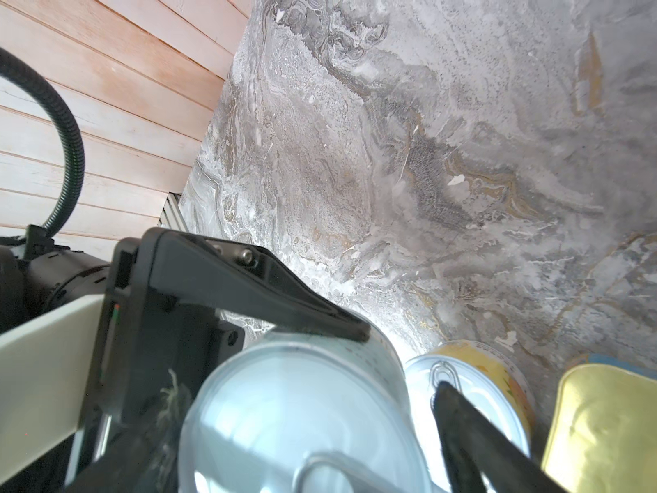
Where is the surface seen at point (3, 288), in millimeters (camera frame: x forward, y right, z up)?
(117, -151, -18)

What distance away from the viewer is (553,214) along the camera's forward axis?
195mm

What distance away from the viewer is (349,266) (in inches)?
11.51

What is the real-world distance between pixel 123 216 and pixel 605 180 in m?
0.776

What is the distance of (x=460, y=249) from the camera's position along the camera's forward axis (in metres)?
0.228

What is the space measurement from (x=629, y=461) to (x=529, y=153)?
0.167 m

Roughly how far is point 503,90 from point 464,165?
56mm

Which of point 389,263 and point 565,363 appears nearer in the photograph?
point 565,363

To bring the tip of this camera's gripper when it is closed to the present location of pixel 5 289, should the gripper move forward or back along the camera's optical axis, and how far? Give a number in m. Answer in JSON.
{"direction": "forward", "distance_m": 0.023}

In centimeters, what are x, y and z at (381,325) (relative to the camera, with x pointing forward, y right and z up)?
(26.3, 4.8, -6.9)

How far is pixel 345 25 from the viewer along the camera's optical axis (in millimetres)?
327

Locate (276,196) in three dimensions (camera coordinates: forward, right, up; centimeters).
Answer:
(38.0, -7.4, 6.6)

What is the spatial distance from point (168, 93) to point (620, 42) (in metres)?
0.635

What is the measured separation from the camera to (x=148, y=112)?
20.65 inches

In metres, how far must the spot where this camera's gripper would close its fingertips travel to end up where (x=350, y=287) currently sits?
0.198

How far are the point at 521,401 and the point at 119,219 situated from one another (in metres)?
0.753

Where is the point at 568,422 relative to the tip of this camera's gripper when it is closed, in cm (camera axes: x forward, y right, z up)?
(5.0, 12.5, -3.2)

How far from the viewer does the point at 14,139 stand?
0.428 metres

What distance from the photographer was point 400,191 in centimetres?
26.5

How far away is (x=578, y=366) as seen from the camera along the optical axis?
0.466 ft

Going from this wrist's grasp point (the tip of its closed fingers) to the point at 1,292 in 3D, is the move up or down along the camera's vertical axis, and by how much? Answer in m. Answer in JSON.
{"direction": "up", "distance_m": 0.029}

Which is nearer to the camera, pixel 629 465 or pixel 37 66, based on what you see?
pixel 629 465

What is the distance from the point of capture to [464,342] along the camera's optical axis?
21.3 cm

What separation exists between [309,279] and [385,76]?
0.221 meters

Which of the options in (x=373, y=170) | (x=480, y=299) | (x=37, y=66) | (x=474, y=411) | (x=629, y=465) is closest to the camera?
(x=474, y=411)

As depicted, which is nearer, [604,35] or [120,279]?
[120,279]

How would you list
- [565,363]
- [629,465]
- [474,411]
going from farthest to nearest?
[565,363] → [629,465] → [474,411]
